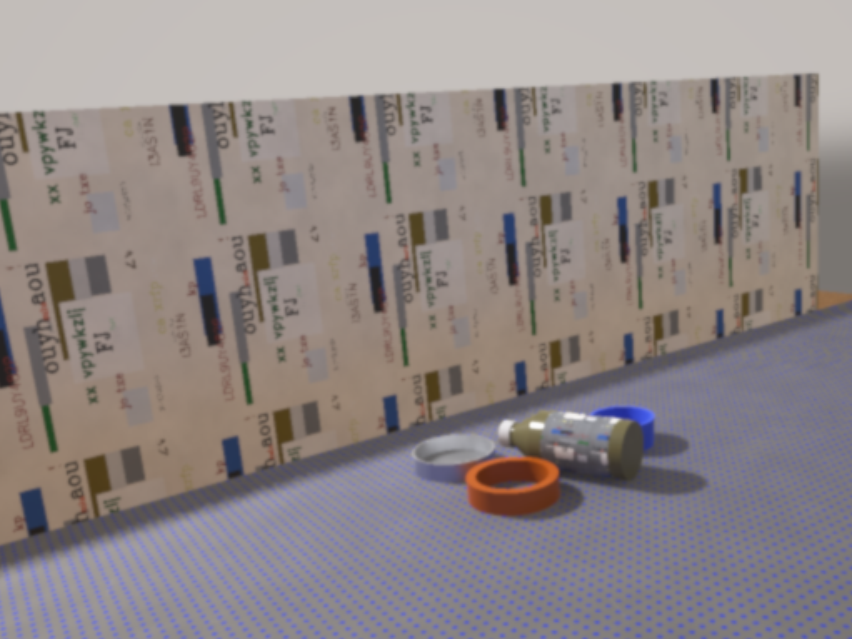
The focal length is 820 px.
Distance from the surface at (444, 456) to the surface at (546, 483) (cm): 18.6
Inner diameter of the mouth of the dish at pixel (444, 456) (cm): 9.0
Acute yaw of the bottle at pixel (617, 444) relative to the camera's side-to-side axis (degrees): 36
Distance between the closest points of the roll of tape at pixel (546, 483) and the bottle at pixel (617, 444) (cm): 0.7
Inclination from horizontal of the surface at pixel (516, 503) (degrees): 90
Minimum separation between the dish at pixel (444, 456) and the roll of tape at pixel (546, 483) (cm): 1.9
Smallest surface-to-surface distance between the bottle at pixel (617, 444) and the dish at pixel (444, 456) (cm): 0.7
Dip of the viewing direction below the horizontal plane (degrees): 11
